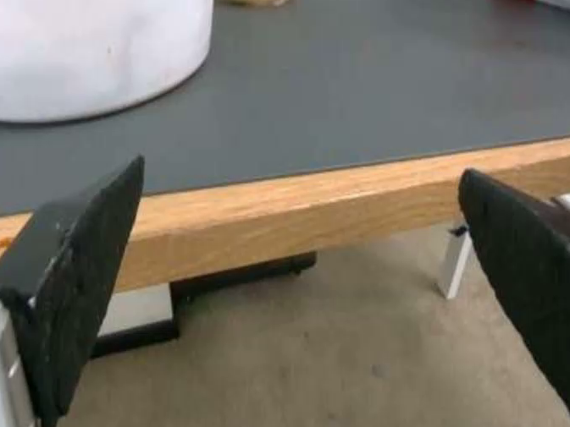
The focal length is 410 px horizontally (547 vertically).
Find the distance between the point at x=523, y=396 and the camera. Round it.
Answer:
106 cm.
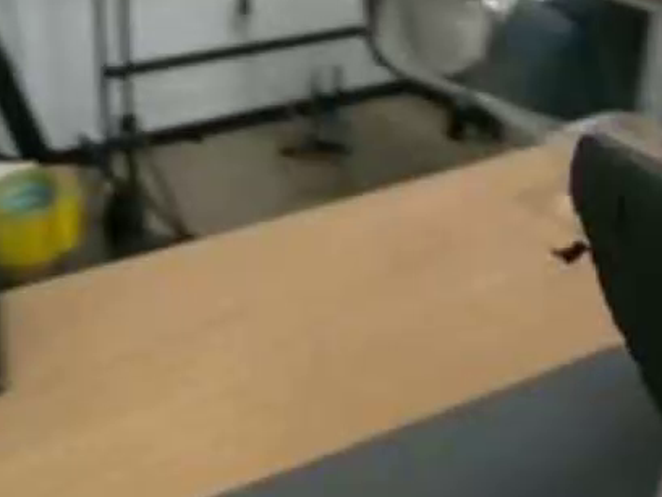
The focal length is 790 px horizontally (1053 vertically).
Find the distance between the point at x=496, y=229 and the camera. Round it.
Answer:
80 cm.
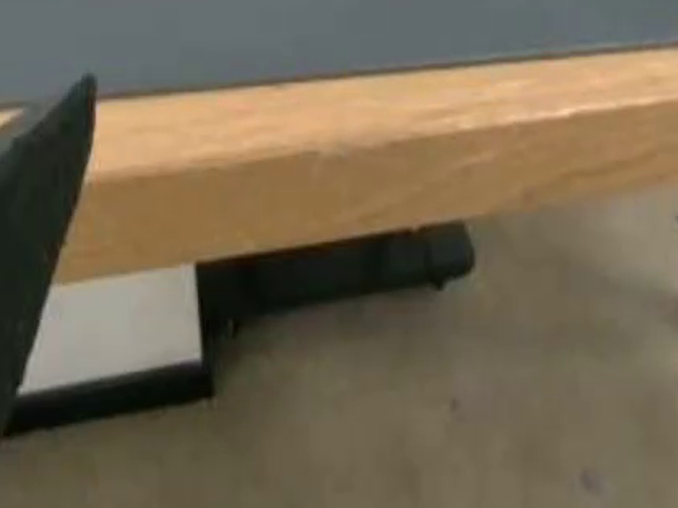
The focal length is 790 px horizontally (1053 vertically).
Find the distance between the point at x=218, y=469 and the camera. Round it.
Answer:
108 cm.
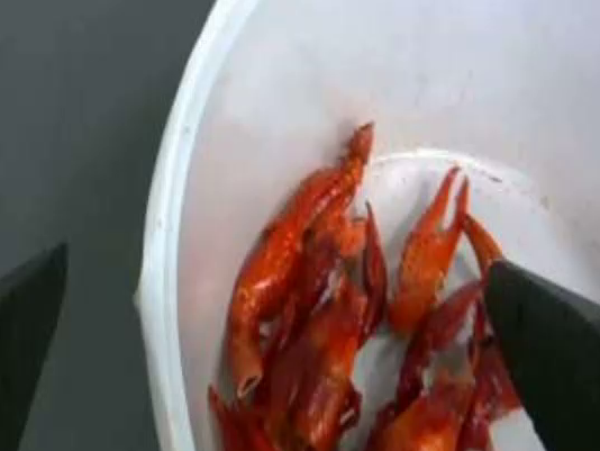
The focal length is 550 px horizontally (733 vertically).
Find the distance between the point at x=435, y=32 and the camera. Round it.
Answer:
21 cm.
